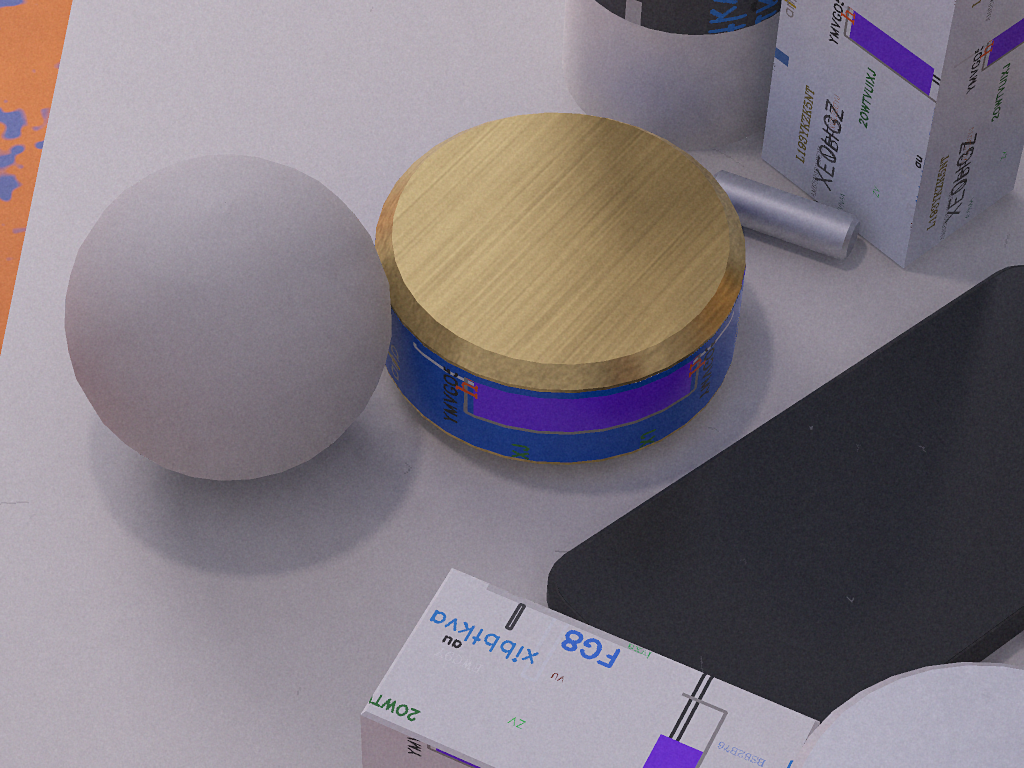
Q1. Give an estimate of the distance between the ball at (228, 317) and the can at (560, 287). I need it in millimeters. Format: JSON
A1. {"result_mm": 83}

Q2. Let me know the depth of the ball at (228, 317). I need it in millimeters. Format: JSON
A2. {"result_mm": 587}

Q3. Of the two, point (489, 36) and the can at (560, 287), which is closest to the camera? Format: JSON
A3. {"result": "can at (560, 287)"}

